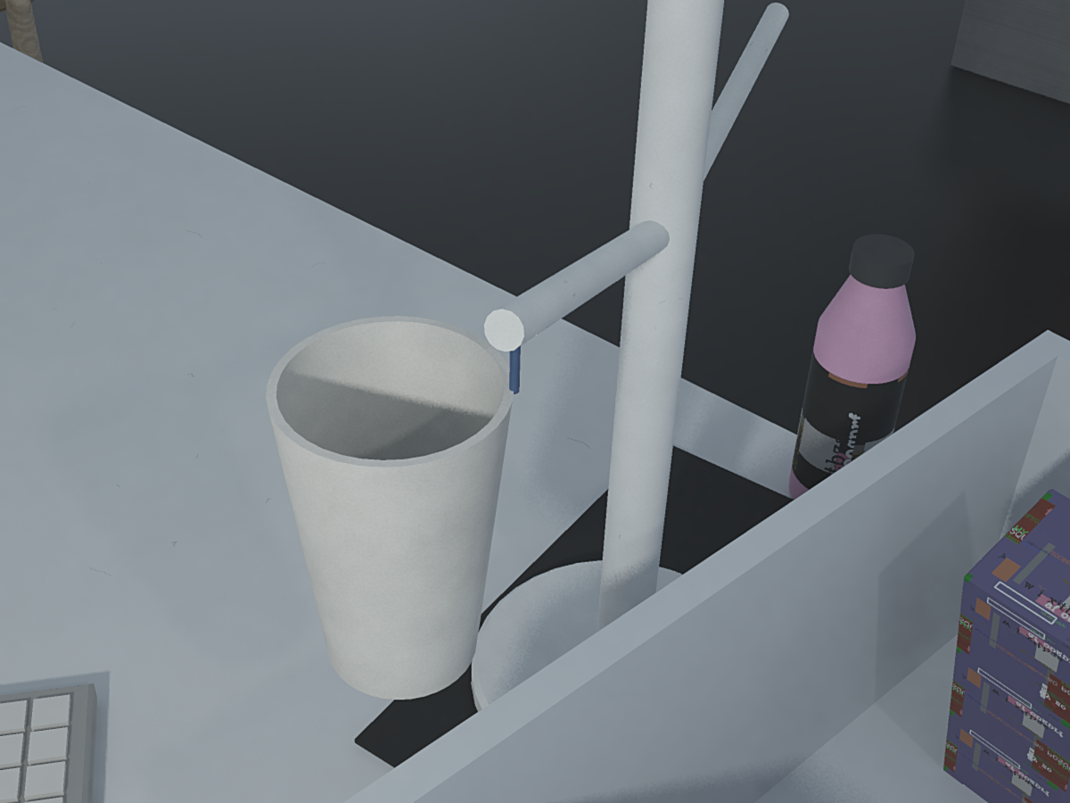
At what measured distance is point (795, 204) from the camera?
244.8cm

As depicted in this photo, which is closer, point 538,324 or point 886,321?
point 538,324

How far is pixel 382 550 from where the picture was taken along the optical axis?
1.377 ft

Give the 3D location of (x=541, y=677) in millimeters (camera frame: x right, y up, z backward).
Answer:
(2, -90, -465)

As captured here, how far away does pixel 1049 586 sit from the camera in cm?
52.4

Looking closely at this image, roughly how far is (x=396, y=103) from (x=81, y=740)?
86.46 inches

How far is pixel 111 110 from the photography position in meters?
1.142

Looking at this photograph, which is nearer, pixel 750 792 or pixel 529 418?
pixel 750 792

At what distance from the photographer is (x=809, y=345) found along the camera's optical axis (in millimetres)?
2120

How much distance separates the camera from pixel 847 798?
631mm

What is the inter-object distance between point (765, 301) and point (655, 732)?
1742 mm

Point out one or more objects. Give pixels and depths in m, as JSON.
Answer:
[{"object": "bottle", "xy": [857, 363], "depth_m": 0.715}]

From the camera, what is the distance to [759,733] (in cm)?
59.2

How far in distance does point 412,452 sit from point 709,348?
1.660 m

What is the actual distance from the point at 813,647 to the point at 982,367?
63.24 inches

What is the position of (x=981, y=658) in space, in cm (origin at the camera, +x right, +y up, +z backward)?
(17.6, -10.1, -55.9)

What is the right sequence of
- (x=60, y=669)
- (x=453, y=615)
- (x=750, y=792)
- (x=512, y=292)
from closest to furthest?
1. (x=453, y=615)
2. (x=750, y=792)
3. (x=60, y=669)
4. (x=512, y=292)

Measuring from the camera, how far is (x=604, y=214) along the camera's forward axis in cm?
240.3
